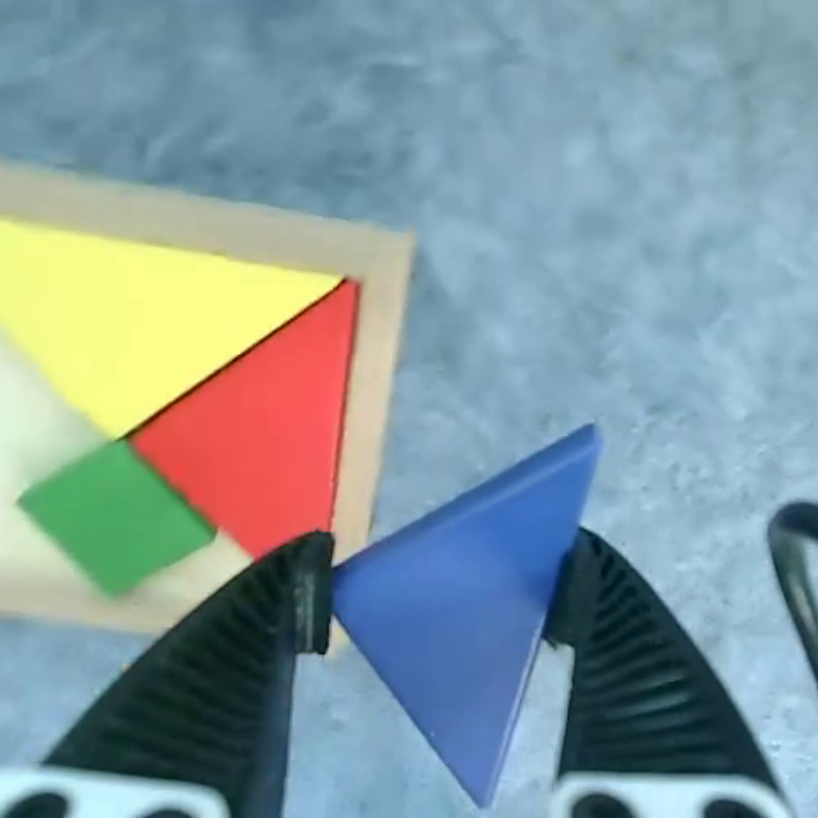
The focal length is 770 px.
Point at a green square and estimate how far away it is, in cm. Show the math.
Pixel: (109, 512)
Endpoints: (66, 466), (164, 566)
Span in the image = √((164 - 66)² + (566 - 466)²) = 140 px
Physical span ≈ 3.5 cm
Distance from the camera = focal length × physical span / span in the image = 770 × 3.5 / 140 = 19.2 cm
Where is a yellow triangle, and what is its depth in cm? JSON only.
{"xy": [125, 322], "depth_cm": 16.7}
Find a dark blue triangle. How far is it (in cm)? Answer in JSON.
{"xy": [443, 604], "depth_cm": 11.5}
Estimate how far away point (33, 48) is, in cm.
15.1
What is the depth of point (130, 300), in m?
0.164
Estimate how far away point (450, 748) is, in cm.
12.5
